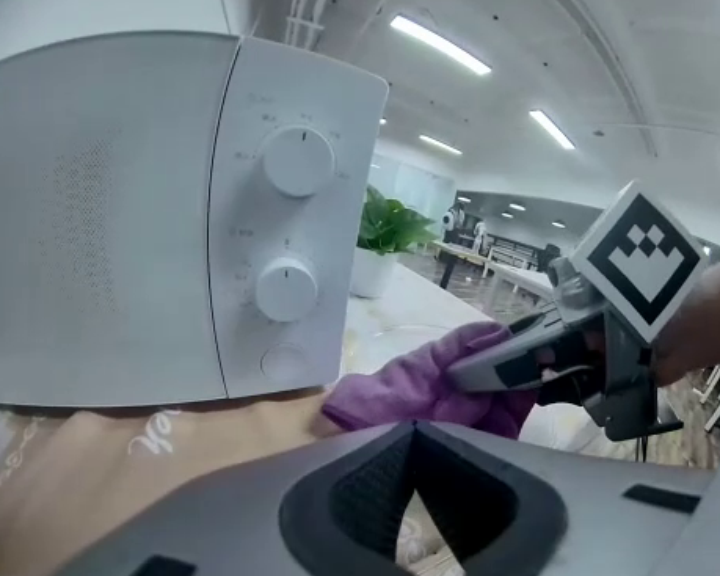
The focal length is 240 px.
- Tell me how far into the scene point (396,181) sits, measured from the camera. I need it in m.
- Approximately 5.19 m.
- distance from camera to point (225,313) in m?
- The depth is 0.15 m.
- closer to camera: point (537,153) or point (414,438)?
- Point (414,438) is closer to the camera.
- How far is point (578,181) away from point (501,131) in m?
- About 1.92 m.
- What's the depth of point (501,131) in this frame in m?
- About 3.97 m.
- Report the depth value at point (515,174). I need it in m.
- Looks like 4.11 m.
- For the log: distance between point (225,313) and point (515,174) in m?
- It's about 5.72 m.
